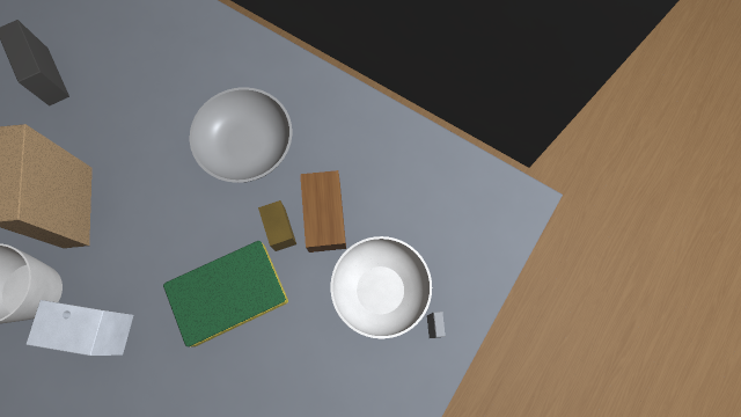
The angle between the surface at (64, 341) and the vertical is 90 deg.
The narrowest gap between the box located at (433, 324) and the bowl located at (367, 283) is 0.5 cm.
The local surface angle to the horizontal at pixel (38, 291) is 83 deg.
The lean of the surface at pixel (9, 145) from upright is 90 deg.
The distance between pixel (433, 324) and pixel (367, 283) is 9.3 cm.
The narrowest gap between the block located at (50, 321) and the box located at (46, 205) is 6.4 cm.
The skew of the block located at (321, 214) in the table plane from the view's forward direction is 7 deg.
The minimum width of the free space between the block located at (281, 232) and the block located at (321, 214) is 1.3 cm.
